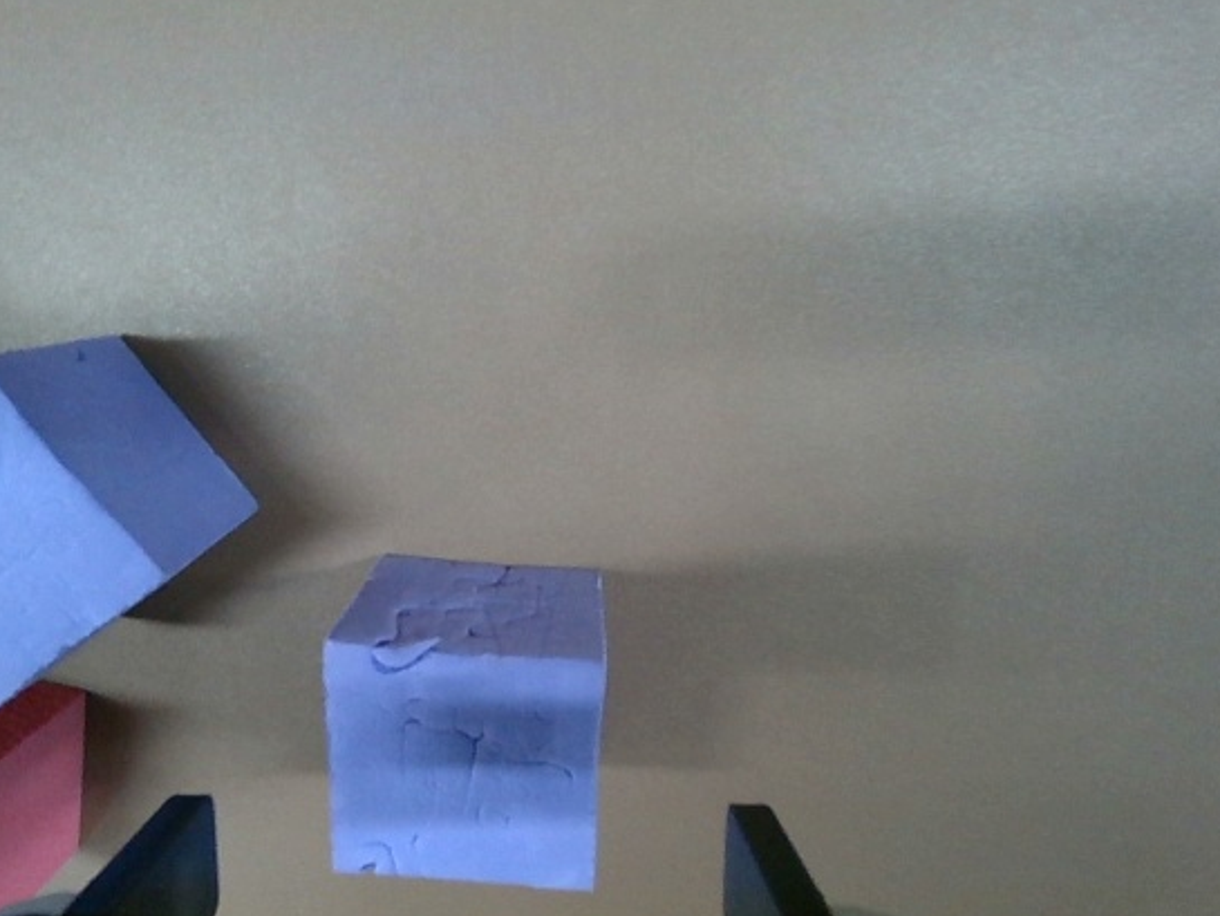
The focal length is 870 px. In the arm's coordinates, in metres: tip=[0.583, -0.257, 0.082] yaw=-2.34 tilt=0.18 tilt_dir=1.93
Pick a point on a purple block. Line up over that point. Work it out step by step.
Purple block: at (464, 720)
Where the gripper would land: (490, 765)
Gap right in the picture ~ -0.006 m
Gap up in the picture ~ 0.011 m
Picture right, in the arm's axes = (cos(yaw), sin(yaw)) = (cos(-2.34), sin(-2.34)) = (-0.696, -0.718)
Picture up, in the arm's axes = (-sin(yaw), cos(yaw)) = (0.718, -0.696)
Move = gap right * picture right + gap up * picture up = -0.006 * (-0.696, -0.718) + 0.011 * (0.718, -0.696) = (0.012, -0.003) m
New position = tip + move = (0.583, -0.257) + (0.012, -0.003) = (0.595, -0.260) m
Length of the move = sqrt(0.012**2 + (-0.003)**2) = 0.012 m
Lined up already (within 0.02 m)? 0.012 < 0.02, so yes
